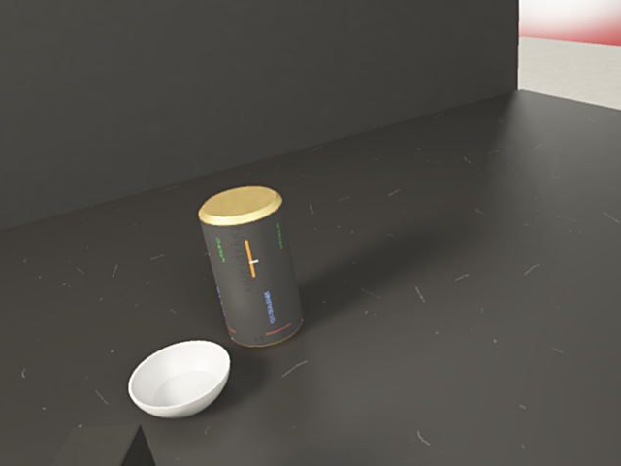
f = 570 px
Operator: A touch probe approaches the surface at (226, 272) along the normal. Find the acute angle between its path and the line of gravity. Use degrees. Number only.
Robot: 90
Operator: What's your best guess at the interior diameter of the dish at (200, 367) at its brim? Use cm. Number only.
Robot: 7.2
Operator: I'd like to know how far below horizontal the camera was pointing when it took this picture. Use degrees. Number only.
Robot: 26
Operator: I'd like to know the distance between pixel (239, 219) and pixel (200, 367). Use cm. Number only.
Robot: 12.8
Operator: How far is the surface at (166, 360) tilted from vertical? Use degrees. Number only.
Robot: 26
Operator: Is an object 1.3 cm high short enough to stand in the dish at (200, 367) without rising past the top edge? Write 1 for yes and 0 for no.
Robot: 1
